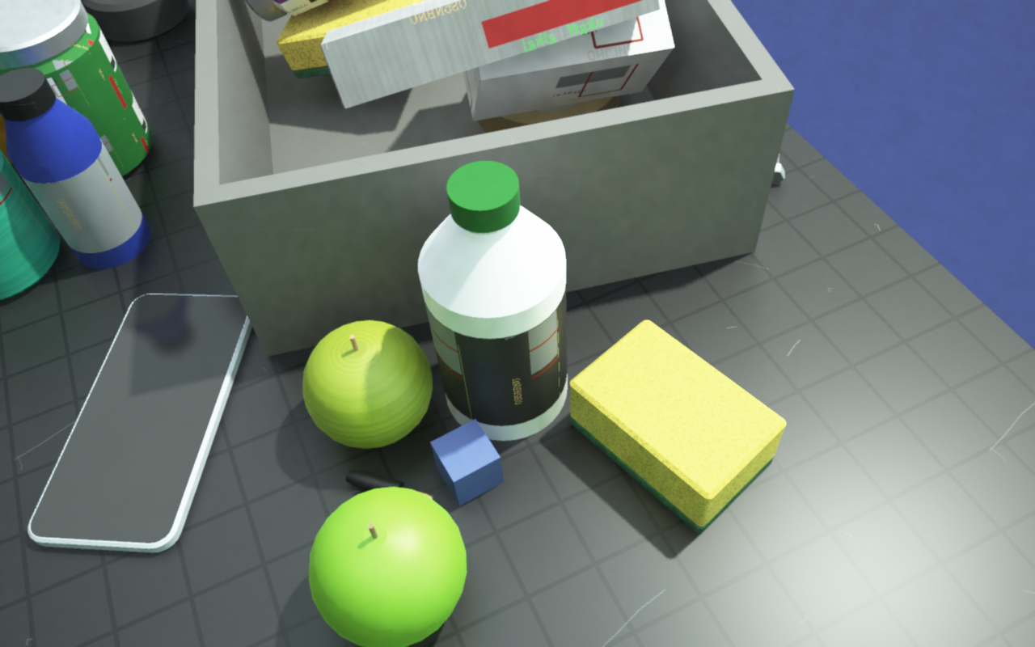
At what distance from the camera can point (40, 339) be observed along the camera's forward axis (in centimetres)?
50.8

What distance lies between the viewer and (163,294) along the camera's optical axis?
513mm

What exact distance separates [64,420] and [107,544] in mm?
93

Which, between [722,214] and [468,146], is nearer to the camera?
[468,146]

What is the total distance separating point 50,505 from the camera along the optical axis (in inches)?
16.89

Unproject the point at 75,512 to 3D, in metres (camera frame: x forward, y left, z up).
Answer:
(0.426, 0.223, -0.095)

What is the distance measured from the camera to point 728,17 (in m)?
0.467

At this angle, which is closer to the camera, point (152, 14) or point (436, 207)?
point (436, 207)

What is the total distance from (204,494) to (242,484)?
0.020m

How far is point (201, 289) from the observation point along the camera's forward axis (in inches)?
20.70

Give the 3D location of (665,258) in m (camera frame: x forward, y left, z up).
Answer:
(0.505, -0.089, 0.039)

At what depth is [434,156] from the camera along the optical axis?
409 millimetres

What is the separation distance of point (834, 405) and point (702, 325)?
8.4cm

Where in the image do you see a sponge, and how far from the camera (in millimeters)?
(674, 423), 403 millimeters

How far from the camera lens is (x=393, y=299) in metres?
0.478

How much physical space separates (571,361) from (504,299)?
0.405 feet

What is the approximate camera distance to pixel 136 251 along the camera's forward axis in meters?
0.544

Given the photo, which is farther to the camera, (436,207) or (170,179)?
(170,179)
